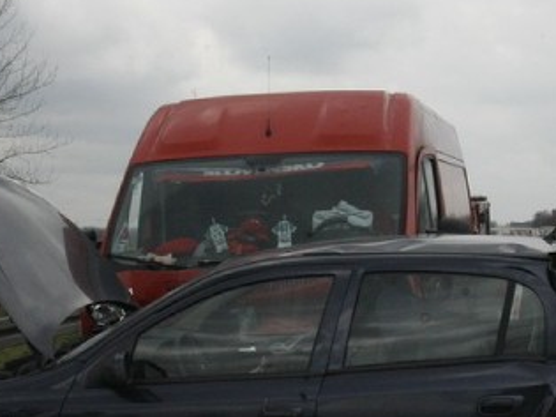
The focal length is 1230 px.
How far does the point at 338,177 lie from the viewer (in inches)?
337

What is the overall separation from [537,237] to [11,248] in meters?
2.66

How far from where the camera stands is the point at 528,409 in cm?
498

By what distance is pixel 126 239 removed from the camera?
8.63 m

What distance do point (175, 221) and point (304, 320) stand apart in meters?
3.32

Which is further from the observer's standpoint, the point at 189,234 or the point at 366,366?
the point at 189,234

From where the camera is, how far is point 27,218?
267 inches

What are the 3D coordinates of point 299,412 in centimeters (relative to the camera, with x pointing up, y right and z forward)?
(-85, 9, 514)

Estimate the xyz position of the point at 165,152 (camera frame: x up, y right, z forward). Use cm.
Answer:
(40, -81, 897)

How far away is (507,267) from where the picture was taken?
5.27 m

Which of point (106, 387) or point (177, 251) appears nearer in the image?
point (106, 387)

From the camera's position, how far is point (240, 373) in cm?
534

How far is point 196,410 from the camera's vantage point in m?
5.26

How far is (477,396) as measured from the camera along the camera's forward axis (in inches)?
198

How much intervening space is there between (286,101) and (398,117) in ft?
2.80

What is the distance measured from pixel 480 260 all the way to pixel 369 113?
148 inches

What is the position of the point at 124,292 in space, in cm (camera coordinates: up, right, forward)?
(-47, -85, 691)

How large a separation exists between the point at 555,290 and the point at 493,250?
346 mm

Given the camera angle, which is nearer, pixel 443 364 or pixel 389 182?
pixel 443 364

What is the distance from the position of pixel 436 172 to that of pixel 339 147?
49.5 inches

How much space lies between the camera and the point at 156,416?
5300 mm
